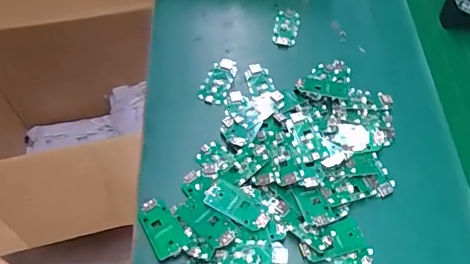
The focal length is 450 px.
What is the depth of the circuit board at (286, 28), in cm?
59.3
